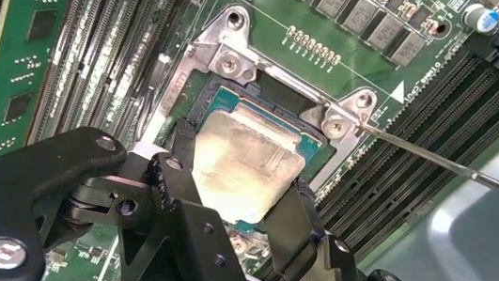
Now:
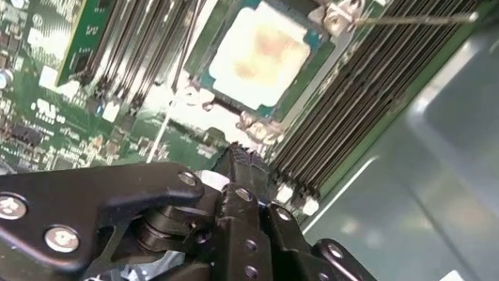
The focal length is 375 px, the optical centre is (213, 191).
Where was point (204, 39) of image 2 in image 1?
[162, 142]
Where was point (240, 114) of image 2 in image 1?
hidden
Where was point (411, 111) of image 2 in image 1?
[432, 221]
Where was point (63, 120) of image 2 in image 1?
out of view
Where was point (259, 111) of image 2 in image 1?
[238, 226]
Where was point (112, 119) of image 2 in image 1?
hidden
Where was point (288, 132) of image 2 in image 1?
hidden
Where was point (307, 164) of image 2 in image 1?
hidden
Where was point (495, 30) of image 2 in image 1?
out of view
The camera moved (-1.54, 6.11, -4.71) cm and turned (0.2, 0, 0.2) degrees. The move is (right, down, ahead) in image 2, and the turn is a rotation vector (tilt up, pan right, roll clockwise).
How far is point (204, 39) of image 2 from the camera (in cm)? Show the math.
Same point in image 1: (162, 142)
Lens distortion: small
With the camera's turn undone = (162, 142) rotated by (-0.2, 0, -0.2) degrees = (162, 144)
Shift in y = 144 - 39 = 105 px
Pixels from centre = 144 - 191 = -47 px
Depth = (focal length · move down - pixels from centre · move ahead) / shift = (375 · 6.11 - (-47) · (-4.71)) / 105 = (2291.25 - 221.37) / 105 = 2069.88 / 105 = 19.7 cm
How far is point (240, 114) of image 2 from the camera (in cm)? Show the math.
Same point in image 1: hidden, so can't triangulate
Estimated depth ≈ 21.6 cm
